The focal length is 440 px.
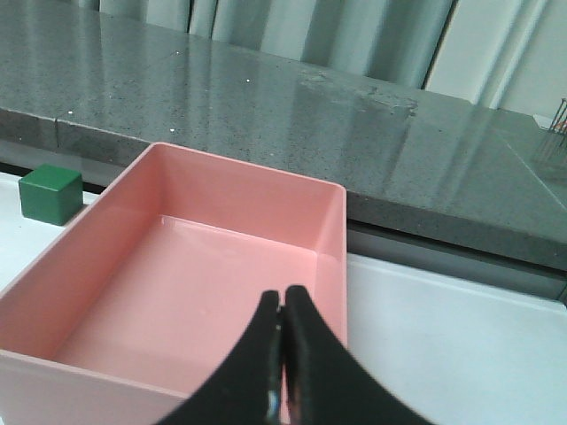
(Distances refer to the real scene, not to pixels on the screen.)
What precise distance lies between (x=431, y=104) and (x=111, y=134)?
2.456ft

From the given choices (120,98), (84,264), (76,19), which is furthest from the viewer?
(76,19)

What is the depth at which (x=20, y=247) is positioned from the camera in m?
0.478

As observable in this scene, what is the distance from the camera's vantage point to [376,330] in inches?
18.90

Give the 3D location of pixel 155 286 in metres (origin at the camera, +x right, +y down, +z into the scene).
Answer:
(-0.132, 0.089, 0.460)

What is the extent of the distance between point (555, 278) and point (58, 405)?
0.585m

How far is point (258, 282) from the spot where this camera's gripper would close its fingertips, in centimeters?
38.7

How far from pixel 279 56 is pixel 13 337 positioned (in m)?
0.945

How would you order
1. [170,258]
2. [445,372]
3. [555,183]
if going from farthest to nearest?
[555,183], [170,258], [445,372]

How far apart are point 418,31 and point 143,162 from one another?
852mm

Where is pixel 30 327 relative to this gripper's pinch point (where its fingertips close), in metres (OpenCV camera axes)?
(-0.188, 0.061, 0.210)

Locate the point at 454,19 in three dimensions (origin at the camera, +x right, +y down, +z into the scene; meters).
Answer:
(0.413, -0.433, 1.045)

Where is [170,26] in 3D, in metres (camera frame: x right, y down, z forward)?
(-0.279, -0.446, 1.112)

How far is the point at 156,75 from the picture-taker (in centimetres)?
77.0

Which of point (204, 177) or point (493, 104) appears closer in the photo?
point (204, 177)

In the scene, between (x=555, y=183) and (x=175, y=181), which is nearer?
(x=175, y=181)

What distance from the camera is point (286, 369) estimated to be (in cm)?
9.3

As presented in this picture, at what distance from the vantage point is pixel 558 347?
519 millimetres

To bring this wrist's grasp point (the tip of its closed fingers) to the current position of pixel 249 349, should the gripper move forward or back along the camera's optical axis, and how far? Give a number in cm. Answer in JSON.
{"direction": "back", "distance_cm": 3.4}

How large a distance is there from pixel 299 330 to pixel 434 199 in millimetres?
521

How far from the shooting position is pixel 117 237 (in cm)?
45.4

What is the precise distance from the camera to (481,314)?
0.541m

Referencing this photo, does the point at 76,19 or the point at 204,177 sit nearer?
the point at 204,177

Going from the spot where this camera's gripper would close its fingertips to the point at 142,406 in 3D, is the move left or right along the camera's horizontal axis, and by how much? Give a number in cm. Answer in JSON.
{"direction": "left", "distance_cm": 8.6}

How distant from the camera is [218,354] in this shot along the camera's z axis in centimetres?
40.4

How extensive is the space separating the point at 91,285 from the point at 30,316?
3.58 inches

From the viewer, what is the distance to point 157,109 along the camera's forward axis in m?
0.639
